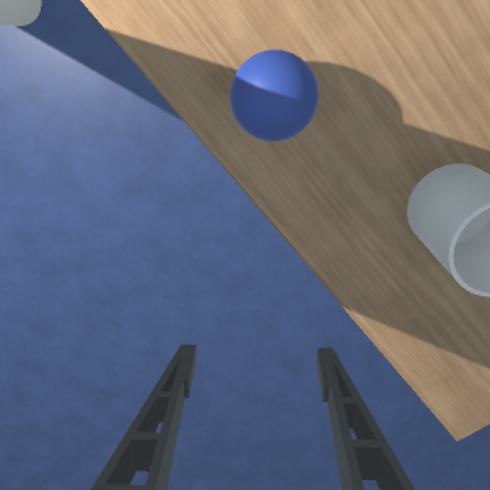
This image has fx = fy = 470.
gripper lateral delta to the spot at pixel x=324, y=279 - Right 5cm
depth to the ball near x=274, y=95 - 28cm
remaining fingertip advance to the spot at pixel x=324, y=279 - 21cm
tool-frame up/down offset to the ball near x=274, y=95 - Up 7cm
